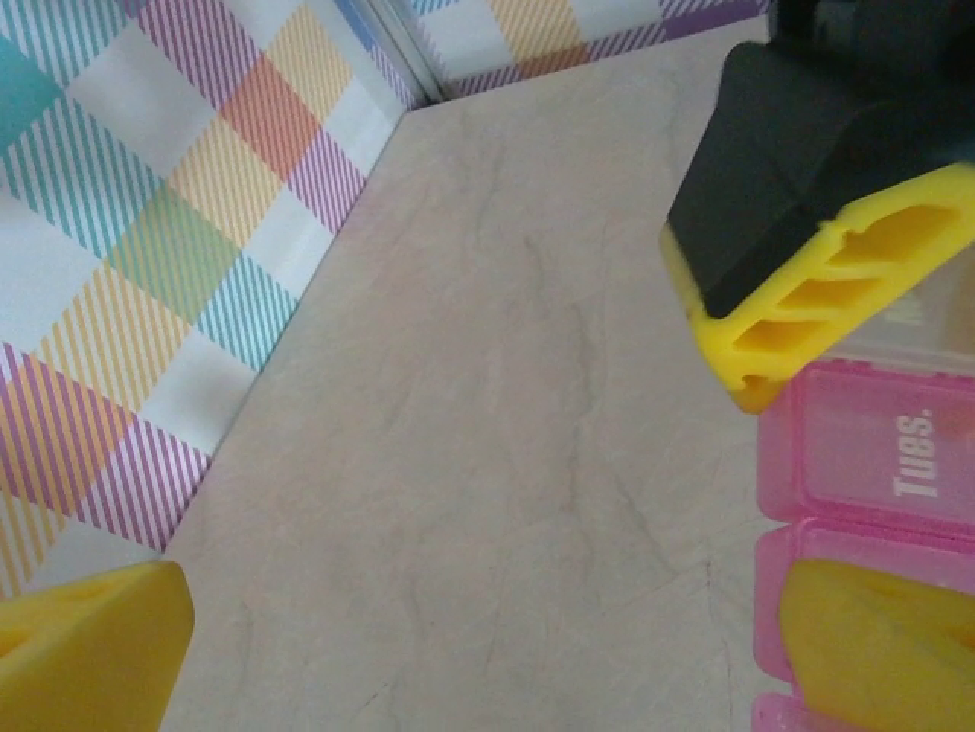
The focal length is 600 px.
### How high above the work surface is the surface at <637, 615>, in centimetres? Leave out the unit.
0.0

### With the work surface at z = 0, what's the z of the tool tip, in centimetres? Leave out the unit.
22.6

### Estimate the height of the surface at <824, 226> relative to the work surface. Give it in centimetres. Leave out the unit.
24.4

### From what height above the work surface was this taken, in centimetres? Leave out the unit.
31.1

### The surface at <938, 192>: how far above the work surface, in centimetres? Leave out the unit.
24.5

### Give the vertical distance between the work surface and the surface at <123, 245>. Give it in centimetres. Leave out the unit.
15.9

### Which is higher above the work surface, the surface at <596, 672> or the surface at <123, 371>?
surface at <123, 371>

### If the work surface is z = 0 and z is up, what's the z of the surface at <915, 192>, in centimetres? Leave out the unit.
24.6

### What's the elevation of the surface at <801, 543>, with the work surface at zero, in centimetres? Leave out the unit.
20.2

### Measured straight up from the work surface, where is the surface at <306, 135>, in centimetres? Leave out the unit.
8.5

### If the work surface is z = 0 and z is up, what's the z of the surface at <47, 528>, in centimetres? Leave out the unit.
8.7

